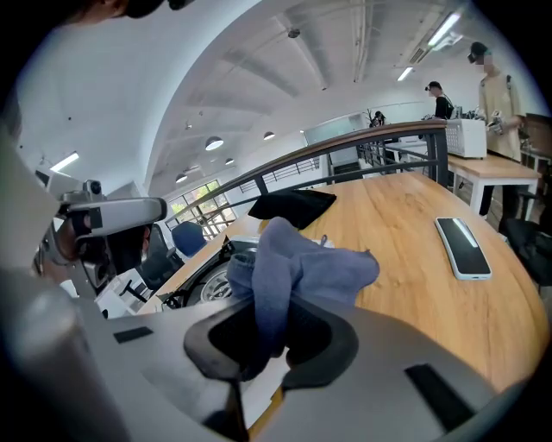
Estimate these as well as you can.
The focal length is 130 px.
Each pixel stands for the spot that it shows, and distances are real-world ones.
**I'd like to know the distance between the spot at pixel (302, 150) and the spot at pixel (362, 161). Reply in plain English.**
Roughly 5.18 m in a straight line.

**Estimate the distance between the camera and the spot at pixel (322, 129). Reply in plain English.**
Depth: 4.98 m.

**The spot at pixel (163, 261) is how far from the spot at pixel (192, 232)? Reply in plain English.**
That's roughly 0.56 m.

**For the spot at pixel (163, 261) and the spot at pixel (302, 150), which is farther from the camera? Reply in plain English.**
It would be the spot at pixel (163, 261).

